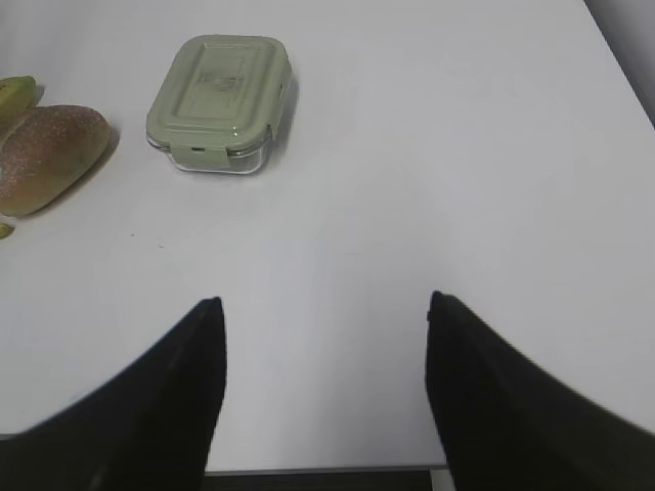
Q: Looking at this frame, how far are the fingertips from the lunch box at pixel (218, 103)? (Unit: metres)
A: 0.333
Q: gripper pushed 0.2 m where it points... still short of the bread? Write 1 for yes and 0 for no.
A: 1
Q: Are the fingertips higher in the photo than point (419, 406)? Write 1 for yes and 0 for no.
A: 1
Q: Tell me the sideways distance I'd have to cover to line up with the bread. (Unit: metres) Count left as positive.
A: +0.214
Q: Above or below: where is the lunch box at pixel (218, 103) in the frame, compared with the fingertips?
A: above
